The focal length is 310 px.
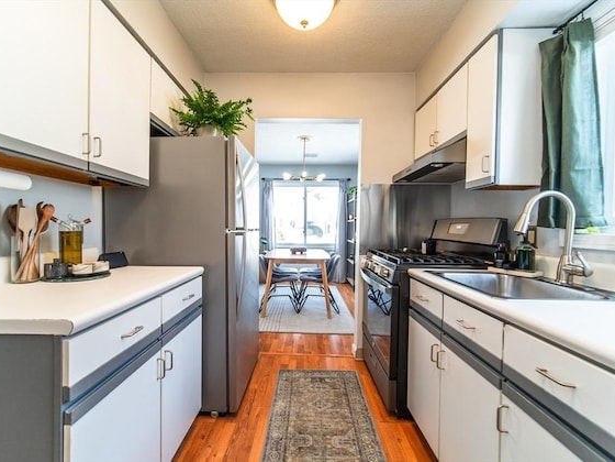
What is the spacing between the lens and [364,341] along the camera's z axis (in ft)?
8.51

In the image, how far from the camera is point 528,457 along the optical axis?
2.82ft

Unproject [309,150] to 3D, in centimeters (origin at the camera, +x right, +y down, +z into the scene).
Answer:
(3, -140, 540)

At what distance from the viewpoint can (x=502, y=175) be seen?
5.19ft

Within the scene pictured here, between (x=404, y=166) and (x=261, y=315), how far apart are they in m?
2.45

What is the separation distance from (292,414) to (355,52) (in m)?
2.54

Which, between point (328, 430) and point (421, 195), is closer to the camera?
point (328, 430)

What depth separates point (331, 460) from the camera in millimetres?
1506

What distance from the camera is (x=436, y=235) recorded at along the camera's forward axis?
2.56 m

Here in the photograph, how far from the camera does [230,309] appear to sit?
5.97 feet

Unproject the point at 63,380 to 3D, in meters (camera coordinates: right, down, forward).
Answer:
(-0.60, 0.37, 0.77)

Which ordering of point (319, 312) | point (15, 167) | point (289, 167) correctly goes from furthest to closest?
point (289, 167), point (319, 312), point (15, 167)

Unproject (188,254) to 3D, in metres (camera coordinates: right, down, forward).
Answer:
(-0.69, 0.14, 1.79)

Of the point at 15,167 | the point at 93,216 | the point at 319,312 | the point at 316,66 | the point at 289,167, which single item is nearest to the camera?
the point at 15,167

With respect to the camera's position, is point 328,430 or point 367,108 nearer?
point 328,430

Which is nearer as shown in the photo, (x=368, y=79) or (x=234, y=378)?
(x=234, y=378)

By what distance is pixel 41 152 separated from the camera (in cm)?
104

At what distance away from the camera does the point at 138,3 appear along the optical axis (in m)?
1.61

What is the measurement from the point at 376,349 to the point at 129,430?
1587 millimetres

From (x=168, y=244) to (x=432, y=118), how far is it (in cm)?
203

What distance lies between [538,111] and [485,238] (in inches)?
29.8

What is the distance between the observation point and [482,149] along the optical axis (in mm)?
1660

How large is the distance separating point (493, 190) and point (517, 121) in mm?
539
